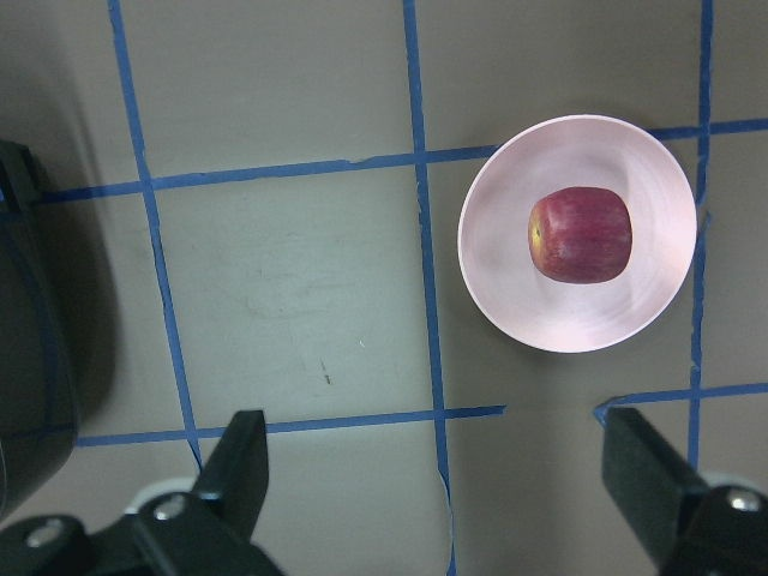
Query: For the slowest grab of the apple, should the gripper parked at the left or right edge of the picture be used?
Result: left
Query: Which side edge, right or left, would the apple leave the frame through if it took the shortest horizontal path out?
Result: right
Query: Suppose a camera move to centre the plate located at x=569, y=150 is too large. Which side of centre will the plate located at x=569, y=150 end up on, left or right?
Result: left
